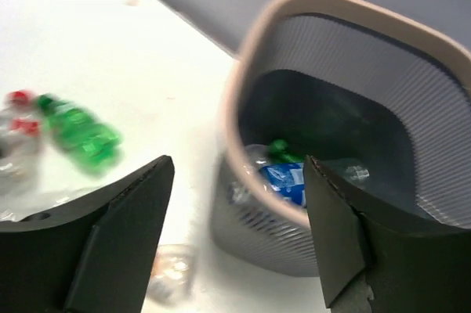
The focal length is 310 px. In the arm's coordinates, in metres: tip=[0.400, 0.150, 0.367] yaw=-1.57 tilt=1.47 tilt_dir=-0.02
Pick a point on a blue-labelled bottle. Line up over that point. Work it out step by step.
Blue-labelled bottle: at (286, 176)
Spot straight below the gripper: (190, 271)
Error right in the image ~ 0.101 m
Error up in the image ~ 0.098 m
Image right, in the arm's axes = (cos(yaw), sin(yaw)) = (cos(-1.57), sin(-1.57)) = (0.001, -1.000)
Image up, in the arm's axes = (-sin(yaw), cos(yaw)) = (1.000, 0.001)
Move = error right * image right + error up * image up = 0.101 * (0.001, -1.000) + 0.098 * (1.000, 0.001) = (0.098, -0.101) m
Target = tip + move = (0.400, 0.150) + (0.098, -0.101) = (0.498, 0.049) m
Length of the move = sqrt(0.098**2 + (-0.101)**2) = 0.141 m
Lined up before the move (within 0.02 m)? 0.141 >= 0.02, so no
